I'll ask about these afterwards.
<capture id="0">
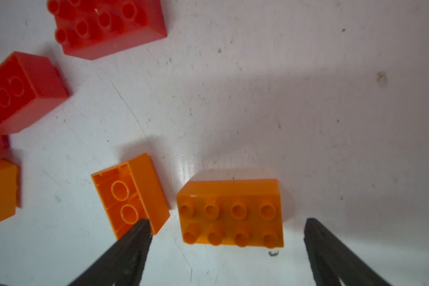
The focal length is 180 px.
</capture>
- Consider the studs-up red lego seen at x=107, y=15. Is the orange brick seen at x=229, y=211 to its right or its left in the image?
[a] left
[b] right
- b
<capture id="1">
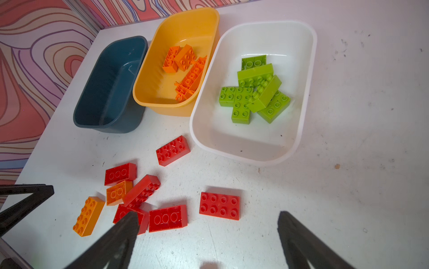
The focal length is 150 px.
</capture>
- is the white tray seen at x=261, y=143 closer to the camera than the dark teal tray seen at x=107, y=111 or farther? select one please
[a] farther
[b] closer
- b
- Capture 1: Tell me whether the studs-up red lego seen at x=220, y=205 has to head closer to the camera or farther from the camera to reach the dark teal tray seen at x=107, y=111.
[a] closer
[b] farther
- b
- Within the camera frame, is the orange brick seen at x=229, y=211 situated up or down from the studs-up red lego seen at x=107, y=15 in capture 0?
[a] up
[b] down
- b
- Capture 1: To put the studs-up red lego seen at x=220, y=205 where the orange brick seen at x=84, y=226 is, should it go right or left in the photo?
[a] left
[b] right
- a
